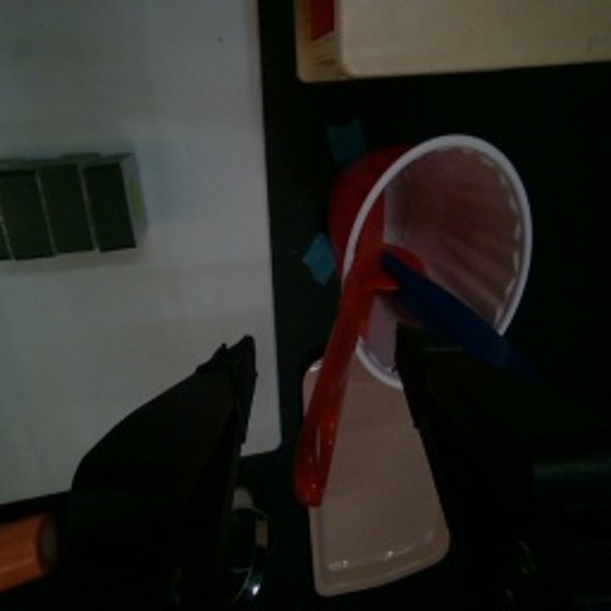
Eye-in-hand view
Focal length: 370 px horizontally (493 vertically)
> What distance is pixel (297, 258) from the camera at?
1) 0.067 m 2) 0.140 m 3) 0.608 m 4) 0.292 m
4)
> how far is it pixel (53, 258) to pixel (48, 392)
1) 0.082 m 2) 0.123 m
1)
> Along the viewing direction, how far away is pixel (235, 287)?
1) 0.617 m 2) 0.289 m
2)
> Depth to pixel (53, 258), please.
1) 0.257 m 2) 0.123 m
1)
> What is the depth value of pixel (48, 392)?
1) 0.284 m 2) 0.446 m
1)
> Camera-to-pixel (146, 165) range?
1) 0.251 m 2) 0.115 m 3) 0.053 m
1)
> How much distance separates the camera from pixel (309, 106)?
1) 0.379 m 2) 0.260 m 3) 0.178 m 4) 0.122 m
2)
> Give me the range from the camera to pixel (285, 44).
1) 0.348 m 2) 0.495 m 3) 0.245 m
3)
